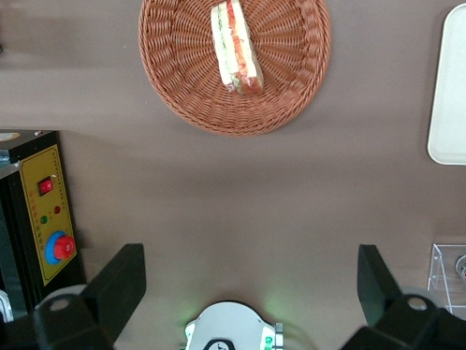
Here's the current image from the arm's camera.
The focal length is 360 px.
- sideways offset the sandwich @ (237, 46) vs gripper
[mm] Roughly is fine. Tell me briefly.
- 47 mm to the left, approximately.
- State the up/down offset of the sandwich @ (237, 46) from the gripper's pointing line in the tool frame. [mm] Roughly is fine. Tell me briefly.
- Around 116 mm up, I think.
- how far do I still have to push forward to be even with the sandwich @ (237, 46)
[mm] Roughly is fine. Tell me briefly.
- Close to 367 mm.
